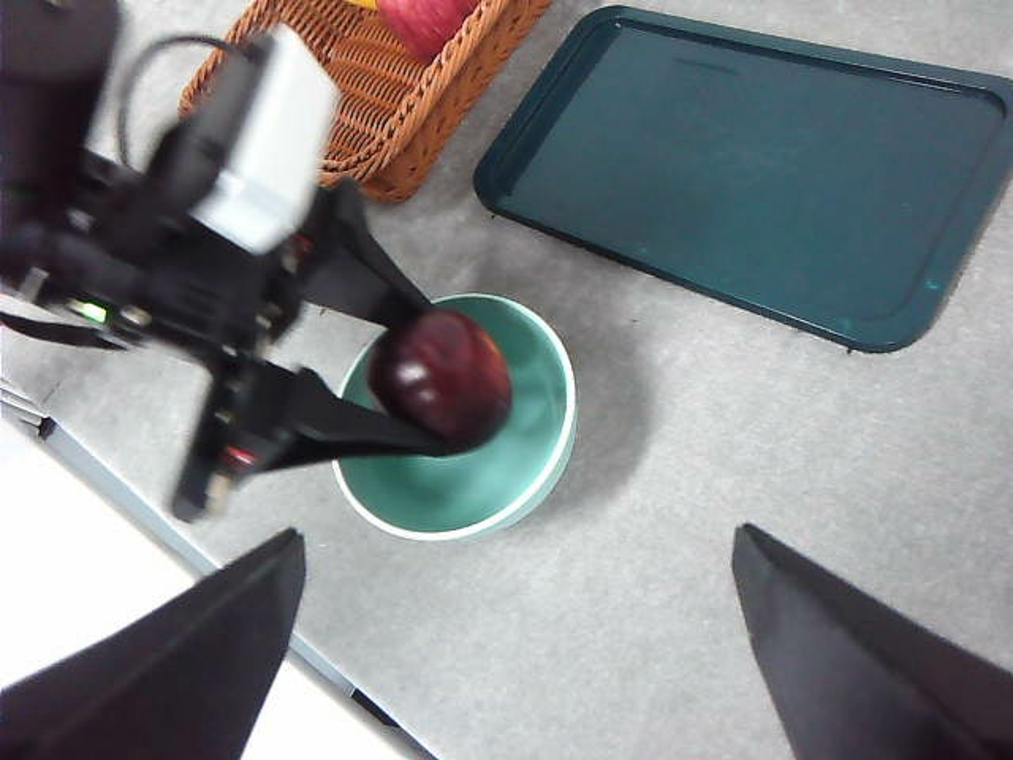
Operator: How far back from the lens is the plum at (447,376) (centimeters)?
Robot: 28.7
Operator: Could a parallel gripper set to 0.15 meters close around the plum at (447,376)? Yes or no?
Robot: Yes.
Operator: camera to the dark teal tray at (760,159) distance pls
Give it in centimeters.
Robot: 38.6
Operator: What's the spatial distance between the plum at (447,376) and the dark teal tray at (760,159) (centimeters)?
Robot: 22.1
